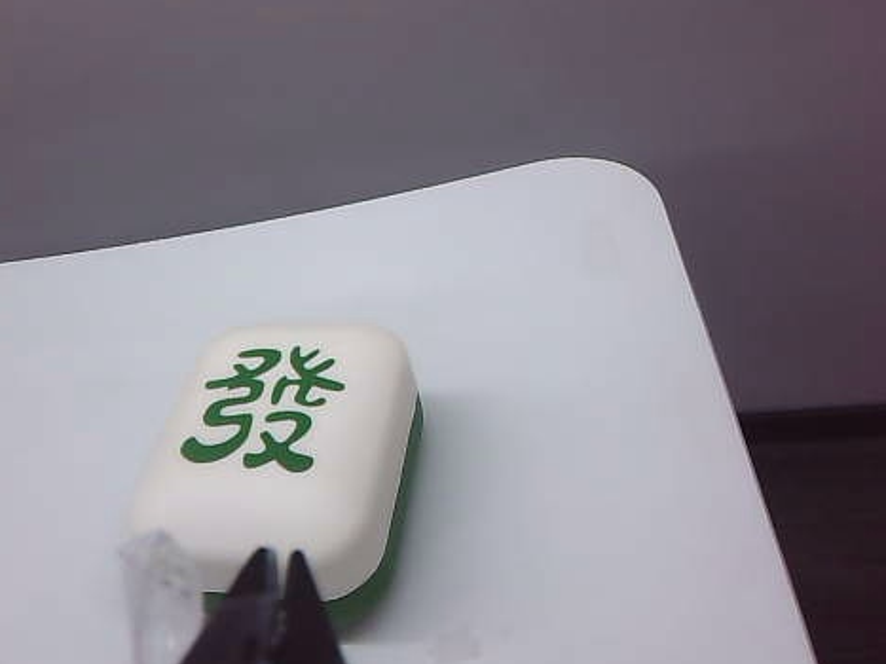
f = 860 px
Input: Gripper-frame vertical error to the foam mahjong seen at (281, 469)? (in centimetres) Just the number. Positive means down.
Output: 13
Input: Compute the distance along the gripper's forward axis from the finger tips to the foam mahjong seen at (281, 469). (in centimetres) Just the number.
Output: 13
